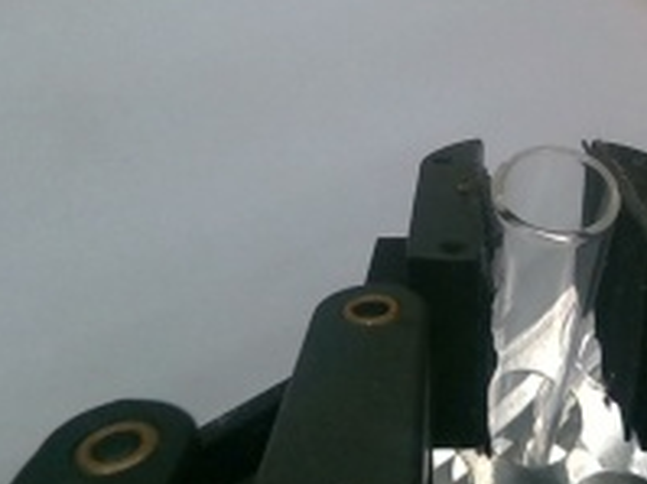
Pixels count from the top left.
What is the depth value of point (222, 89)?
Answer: about 11.1 inches
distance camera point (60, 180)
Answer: about 10.1 inches
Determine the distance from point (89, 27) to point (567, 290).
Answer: about 10.7 inches
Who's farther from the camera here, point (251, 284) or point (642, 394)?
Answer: point (251, 284)
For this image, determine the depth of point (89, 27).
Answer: about 12.1 inches
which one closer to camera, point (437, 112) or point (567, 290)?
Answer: point (567, 290)
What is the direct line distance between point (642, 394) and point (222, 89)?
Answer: about 9.1 inches
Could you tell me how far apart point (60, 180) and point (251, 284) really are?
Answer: about 3.1 inches
